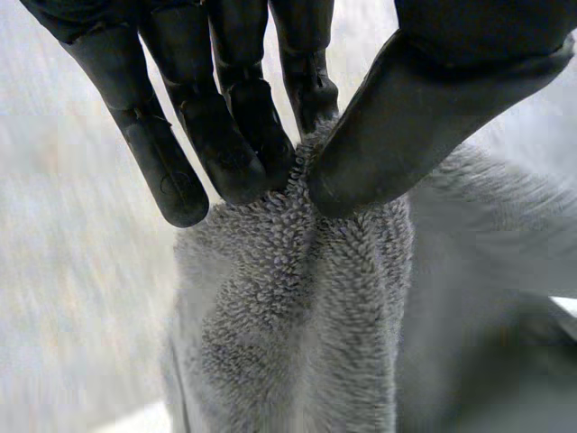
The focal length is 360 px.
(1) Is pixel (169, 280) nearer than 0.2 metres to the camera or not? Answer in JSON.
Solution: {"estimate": false}
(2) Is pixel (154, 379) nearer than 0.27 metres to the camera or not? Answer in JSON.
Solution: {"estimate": false}
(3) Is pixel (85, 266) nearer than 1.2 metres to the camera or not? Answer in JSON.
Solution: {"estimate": true}
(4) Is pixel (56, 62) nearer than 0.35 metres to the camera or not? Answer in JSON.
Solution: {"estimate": false}
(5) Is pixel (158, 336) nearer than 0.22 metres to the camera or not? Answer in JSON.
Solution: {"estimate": false}
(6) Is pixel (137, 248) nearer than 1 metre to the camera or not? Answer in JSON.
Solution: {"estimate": true}
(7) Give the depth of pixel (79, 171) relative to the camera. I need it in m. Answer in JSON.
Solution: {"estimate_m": 0.501}
